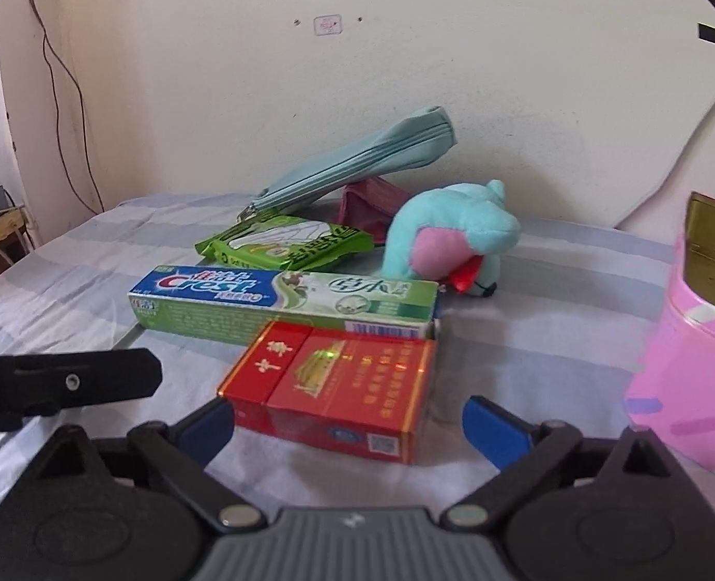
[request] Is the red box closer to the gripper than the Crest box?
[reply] Yes, the red box is in front of the Crest box.
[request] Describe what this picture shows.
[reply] A gripper faces a striped cloth surface holding a red box, a Crest box, a green packet, a teal pouch and a soft toy, with a pale wall behind.
[request] Which is farther away in this picture, the teal zip pouch seen at <359, 167> or the flat red cardboard carton seen at <338, 391>?
[reply] the teal zip pouch
[request] Which is at less depth: the turquoise plush toy seen at <452, 233> or the green wipes packet seen at <287, 246>?
[reply] the turquoise plush toy
[request] Please tell me whether the surface at <174, 62> or the surface at <121, 140> is farther from the camera.
[reply] the surface at <121, 140>
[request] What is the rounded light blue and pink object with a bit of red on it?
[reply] A plush toy
[request] For this image, is the spot seen at <369, 204> less than 10 cm away from the camera?
[reply] no
